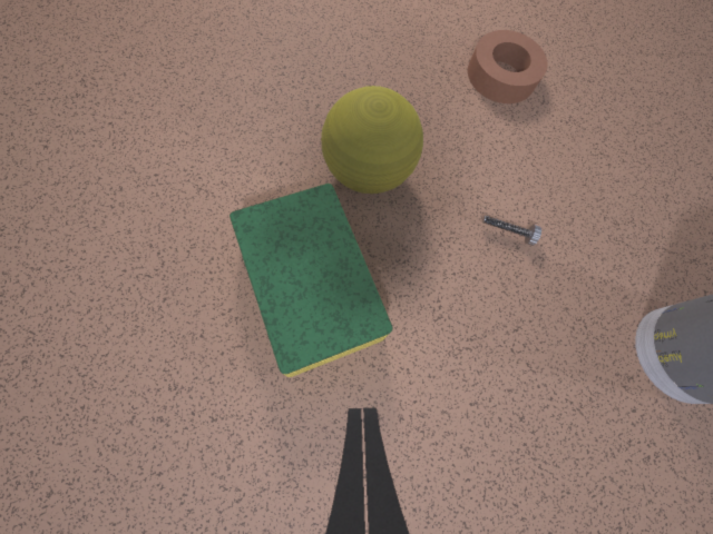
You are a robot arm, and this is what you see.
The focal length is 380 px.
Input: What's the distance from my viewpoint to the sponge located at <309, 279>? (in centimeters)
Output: 21.2 centimeters from the camera.
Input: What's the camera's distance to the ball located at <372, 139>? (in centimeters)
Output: I'd say 21.5 centimeters.
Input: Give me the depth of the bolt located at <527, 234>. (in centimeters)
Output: Close to 26.2 centimeters.
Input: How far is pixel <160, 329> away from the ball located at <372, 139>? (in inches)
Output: approx 6.7 inches
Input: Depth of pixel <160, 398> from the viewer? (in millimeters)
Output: 216 millimeters or so.
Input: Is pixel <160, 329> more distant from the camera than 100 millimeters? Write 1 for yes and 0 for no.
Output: 1
